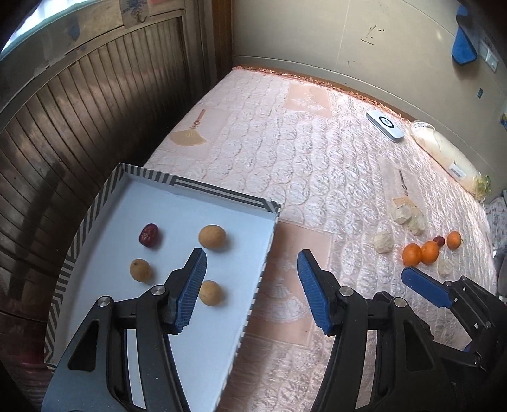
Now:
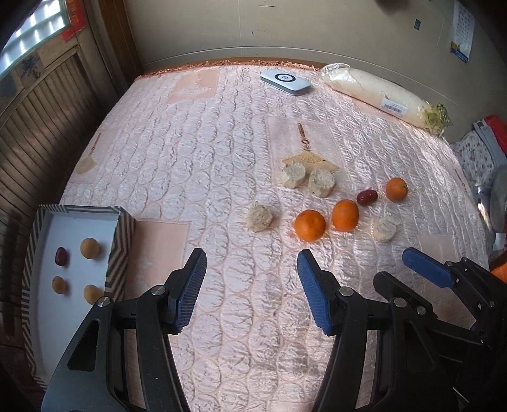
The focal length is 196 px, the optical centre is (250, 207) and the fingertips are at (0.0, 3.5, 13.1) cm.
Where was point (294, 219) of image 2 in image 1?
[403, 248]
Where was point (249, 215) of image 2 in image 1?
[379, 238]
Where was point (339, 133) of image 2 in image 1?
[423, 186]
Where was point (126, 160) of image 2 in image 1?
[251, 151]
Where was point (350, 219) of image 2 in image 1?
[434, 256]
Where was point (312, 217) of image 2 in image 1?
[417, 250]
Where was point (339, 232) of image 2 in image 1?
[423, 263]
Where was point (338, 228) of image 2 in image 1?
[425, 261]
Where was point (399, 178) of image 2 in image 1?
[457, 232]
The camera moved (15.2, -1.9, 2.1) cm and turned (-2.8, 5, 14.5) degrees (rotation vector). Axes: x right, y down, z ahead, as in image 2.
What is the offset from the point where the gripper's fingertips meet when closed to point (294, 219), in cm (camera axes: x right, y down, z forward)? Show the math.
Same point in image 1: (403, 248)
Lens distortion: too large to triangulate
Depth by eye ≈ 21.1 cm
Right of the camera = (x − centre x) × depth / focal length = (294 − 250) × 21.1 / 196 = 4.7 cm
Down from the camera = (y − centre y) × depth / focal length = (219 − 207) × 21.1 / 196 = 1.3 cm
From the fingertips = (right, down, depth) − fingertips = (4.7, 1.3, 21.1) − (0.0, 3.5, 13.1) = (4.7, -2.2, 8.0) cm
If I closed now, would that point be between the fingertips? no
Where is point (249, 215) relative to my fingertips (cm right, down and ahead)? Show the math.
Same point in image 1: (379, 238)
Lens distortion: too large to triangulate
Depth by eye ≈ 19.8 cm
Right of the camera = (x − centre x) × depth / focal length = (249 − 250) × 19.8 / 196 = -0.1 cm
Down from the camera = (y − centre y) × depth / focal length = (215 − 207) × 19.8 / 196 = 0.8 cm
From the fingertips = (right, down, depth) − fingertips = (-0.1, 0.8, 19.8) − (0.0, 3.5, 13.1) = (-0.1, -2.7, 6.7) cm
If I closed now, would that point be between the fingertips? no
